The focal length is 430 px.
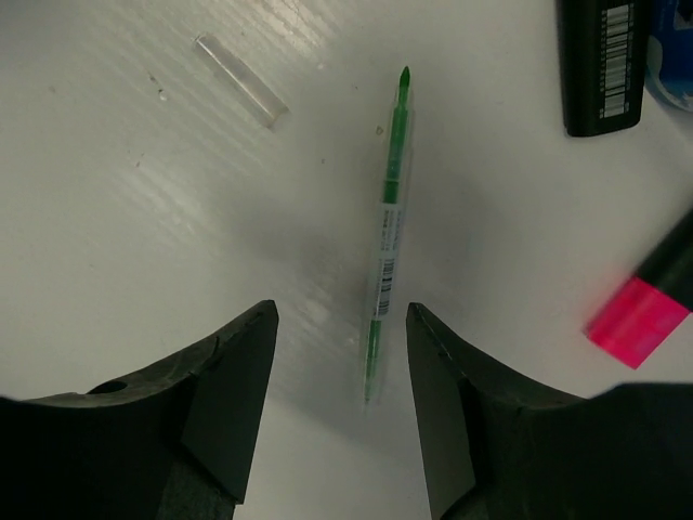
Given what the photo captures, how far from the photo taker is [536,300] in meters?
0.179

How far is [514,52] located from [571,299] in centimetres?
10.2

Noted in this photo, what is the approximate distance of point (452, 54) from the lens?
0.140 m

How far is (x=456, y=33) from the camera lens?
138 mm

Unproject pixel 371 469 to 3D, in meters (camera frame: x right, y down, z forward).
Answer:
(0.008, 0.107, 0.213)

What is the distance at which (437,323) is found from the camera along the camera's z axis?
120 mm

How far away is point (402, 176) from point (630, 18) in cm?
8.3

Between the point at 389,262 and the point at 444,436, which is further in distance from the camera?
the point at 389,262

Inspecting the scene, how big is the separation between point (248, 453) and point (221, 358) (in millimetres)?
37

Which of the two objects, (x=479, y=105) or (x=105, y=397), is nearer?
(x=105, y=397)

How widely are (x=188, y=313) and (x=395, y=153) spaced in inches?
4.13

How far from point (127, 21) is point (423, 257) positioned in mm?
129

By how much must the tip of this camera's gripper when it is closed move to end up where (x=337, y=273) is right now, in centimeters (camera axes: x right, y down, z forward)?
(-0.2, -1.2, 2.1)

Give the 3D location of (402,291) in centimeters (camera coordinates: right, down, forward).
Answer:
(1.9, 1.4, 17.5)

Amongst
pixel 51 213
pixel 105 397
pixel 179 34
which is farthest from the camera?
pixel 51 213

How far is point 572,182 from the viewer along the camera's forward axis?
16.0 cm

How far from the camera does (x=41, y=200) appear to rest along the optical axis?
15.3 centimetres

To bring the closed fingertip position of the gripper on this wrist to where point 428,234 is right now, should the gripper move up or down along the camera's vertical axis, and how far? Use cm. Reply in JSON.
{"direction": "up", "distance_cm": 2.8}

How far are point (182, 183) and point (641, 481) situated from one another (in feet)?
0.506

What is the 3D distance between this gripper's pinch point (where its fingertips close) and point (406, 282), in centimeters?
3.6

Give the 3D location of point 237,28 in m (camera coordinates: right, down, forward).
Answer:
(-0.038, -0.073, 0.135)

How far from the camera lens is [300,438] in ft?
0.666

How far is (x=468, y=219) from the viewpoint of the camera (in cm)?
16.3

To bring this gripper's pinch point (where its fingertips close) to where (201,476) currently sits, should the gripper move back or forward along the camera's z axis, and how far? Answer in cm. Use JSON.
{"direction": "back", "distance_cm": 6.9}

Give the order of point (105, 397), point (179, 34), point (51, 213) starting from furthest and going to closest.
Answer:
point (51, 213) → point (179, 34) → point (105, 397)

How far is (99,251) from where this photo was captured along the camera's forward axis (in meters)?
0.162

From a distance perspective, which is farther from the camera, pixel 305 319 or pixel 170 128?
pixel 305 319
